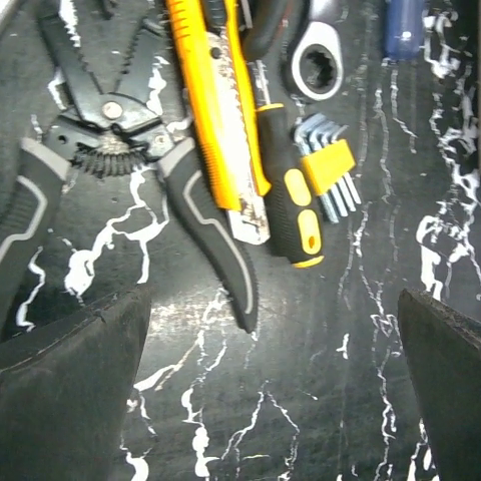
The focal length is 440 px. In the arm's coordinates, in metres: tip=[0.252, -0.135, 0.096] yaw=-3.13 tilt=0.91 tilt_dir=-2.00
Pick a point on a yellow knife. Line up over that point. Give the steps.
Yellow knife: pixel (213, 111)
Going straight down, the gripper lands at: (196, 267)
Offset right in the picture ≈ 0.004 m
Offset up in the picture ≈ 0.075 m
Picture right, in the arm's axes = (cos(yaw), sin(yaw)) = (cos(-3.13), sin(-3.13)) = (-1.000, -0.012)
Picture up, in the arm's axes = (-sin(yaw), cos(yaw)) = (0.012, -1.000)
Move = offset right × picture right + offset up × picture up = 0.004 × (-1.000, -0.012) + 0.075 × (0.012, -1.000) = (-0.003, -0.075) m
Goal = tip + move = (0.252, -0.135) + (-0.003, -0.075) = (0.249, -0.210) m
Distance to move = √((-0.003)² + (-0.075)²) = 0.075 m
Lined up before moving (within 0.02 m)? 0.075 ≥ 0.02, so no
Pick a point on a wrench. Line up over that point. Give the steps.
Wrench: pixel (317, 65)
Going straight down, the gripper lands at: (196, 267)
Offset right in the picture ≈ 0.069 m
Offset up in the picture ≈ 0.109 m
Picture right, in the arm's axes = (cos(yaw), sin(yaw)) = (cos(-3.13), sin(-3.13)) = (-1.000, -0.012)
Picture up, in the arm's axes = (-sin(yaw), cos(yaw)) = (0.012, -1.000)
Move = offset right × picture right + offset up × picture up = 0.069 × (-1.000, -0.012) + 0.109 × (0.012, -1.000) = (-0.068, -0.110) m
Goal = tip + move = (0.252, -0.135) + (-0.068, -0.110) = (0.184, -0.245) m
Distance to move = √((-0.068)² + (-0.110)²) = 0.129 m
Lined up before moving (within 0.02 m)? 0.129 ≥ 0.02, so no
